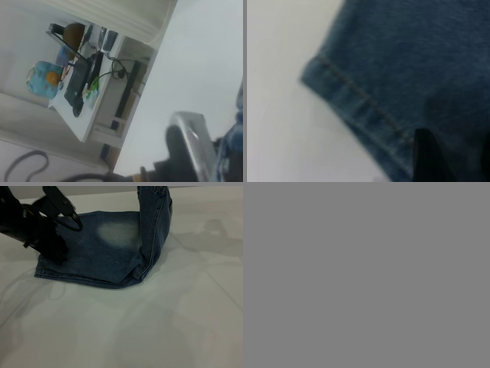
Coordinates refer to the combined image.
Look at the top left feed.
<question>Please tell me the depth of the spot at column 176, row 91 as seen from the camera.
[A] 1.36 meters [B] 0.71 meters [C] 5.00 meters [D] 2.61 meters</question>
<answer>[B]</answer>
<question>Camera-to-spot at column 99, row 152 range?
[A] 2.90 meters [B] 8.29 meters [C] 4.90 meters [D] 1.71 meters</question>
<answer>[A]</answer>
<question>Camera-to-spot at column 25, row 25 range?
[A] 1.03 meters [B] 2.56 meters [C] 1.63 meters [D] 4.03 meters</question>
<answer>[B]</answer>
